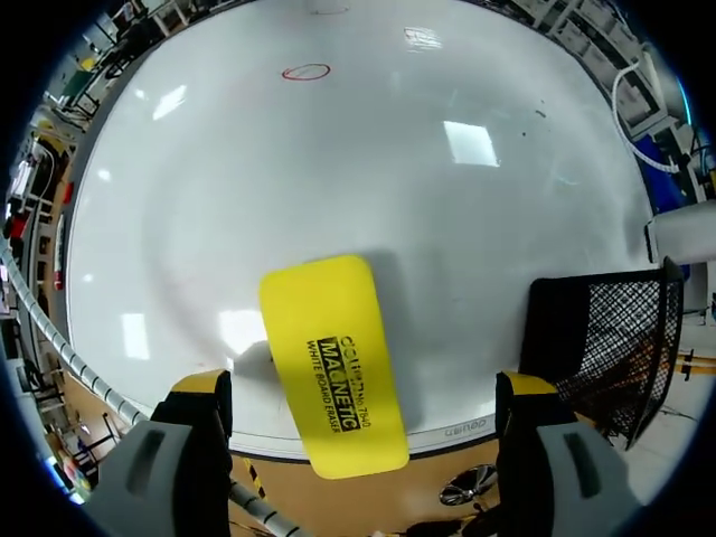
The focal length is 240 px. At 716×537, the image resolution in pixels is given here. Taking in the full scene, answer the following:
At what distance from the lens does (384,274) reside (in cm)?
12.3

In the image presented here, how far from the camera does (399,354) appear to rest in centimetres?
12.0

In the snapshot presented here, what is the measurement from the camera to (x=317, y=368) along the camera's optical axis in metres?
0.092

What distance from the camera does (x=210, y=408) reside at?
56 millimetres

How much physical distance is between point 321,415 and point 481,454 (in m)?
0.139

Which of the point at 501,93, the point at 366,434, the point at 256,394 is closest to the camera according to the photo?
the point at 366,434

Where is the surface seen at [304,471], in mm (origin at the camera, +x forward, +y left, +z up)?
(118, 41, -139)

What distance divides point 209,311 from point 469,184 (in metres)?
0.175

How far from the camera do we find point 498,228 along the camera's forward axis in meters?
0.127

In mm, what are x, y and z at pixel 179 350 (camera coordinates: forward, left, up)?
(114, 121, -51)

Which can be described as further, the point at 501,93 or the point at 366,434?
the point at 501,93

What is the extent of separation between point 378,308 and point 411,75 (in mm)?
178

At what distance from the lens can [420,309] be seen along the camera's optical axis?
122mm

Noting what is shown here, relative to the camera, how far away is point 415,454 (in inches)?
4.73

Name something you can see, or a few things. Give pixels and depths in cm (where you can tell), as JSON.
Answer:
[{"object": "eraser", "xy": [332, 359], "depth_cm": 9.3}, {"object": "mesh cup", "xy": [610, 336]}]

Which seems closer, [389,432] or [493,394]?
[389,432]

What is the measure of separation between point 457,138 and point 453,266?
0.088 meters

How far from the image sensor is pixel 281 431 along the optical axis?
0.114m
